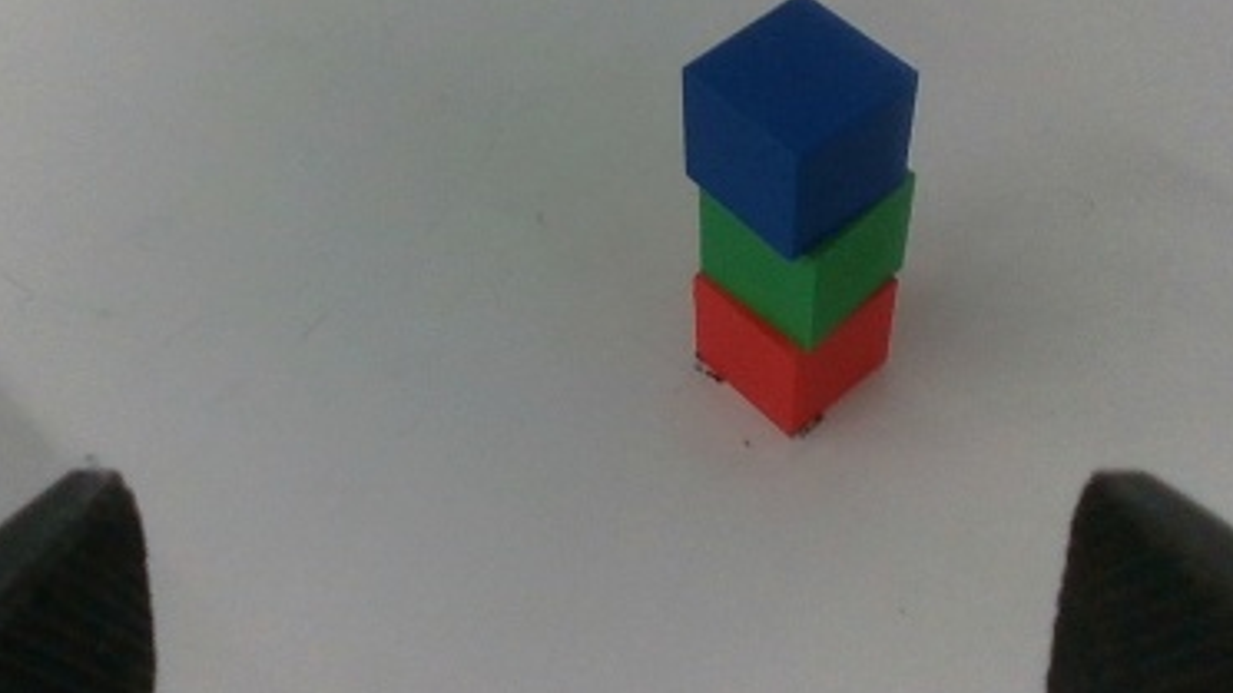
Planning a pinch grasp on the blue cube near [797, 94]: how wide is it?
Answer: 69 millimeters
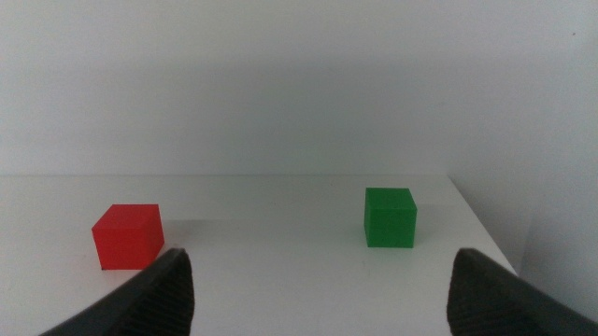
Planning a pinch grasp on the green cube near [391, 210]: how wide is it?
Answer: 54 millimeters
